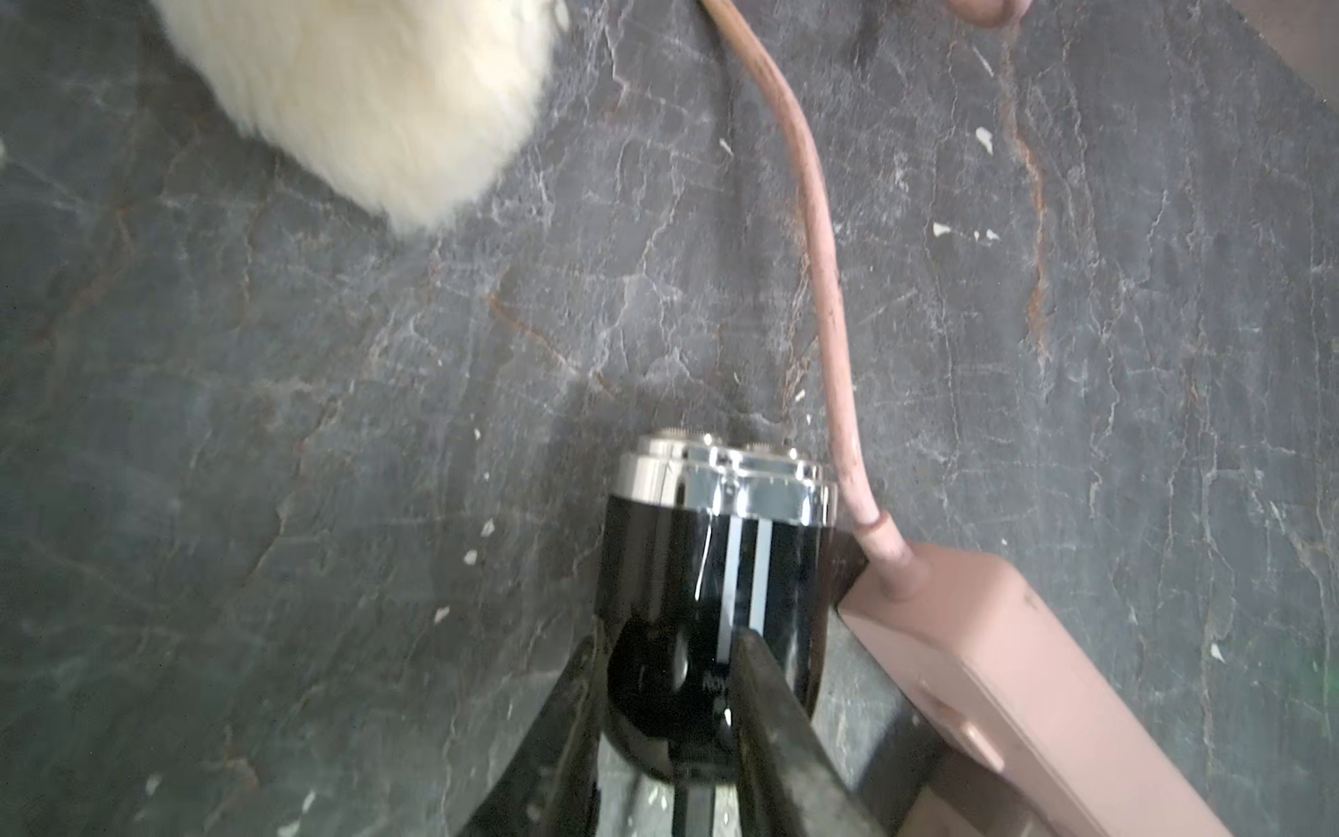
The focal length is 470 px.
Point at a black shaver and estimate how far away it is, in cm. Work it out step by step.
Pixel: (718, 518)
Endpoints: (597, 598), (826, 622)
Apparent size = sqrt((826 - 597)**2 + (622 - 598)**2) = 230 px
Actual size ~ 4.9 cm
Distance from the camera = focal length * actual size / apparent size = 470 * 4.9 / 230 = 10.0 cm
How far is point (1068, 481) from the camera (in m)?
0.17
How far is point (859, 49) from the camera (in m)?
0.17
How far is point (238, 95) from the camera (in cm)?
7.9
